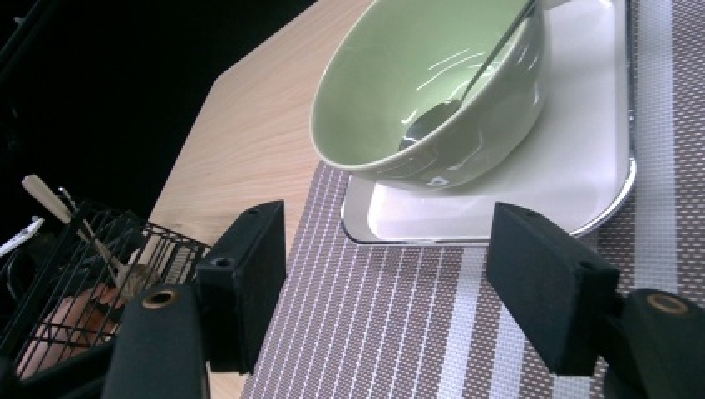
[request] Checking: how far is the surface at column 60, row 245 from my camera right now in mm? Answer in JSON.
[reply] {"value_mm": 275}
[request] Looking at this photo, what's the depth of the surface at column 493, row 97 in mm? Answer in JSON.
[reply] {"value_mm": 124}
[request] How far are the surface at column 348, row 117 and the surface at column 479, row 20 from each other in mm? Answer in JSON.
[reply] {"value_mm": 85}
[request] How far back from the lens is the surface at column 554, row 215 in mm? Answer in JSON.
[reply] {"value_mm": 152}
[request] Estimate how far from the lens the surface at column 672, row 90 is. (Unit: mm) Answer in JSON.
[reply] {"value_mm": 142}
[request] What's the length of the vector from the surface at column 493, row 97 to the surface at column 660, row 57 in mm? Answer in JSON.
[reply] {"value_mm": 88}
[request] If you measured from the camera, would the surface at column 660, row 57 or the surface at column 348, row 117 be closer? Answer in JSON.
[reply] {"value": "surface at column 660, row 57"}
[request] What depth would a depth sensor at the camera report for the surface at column 479, row 20 in mm? Answer in JSON.
[reply] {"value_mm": 187}
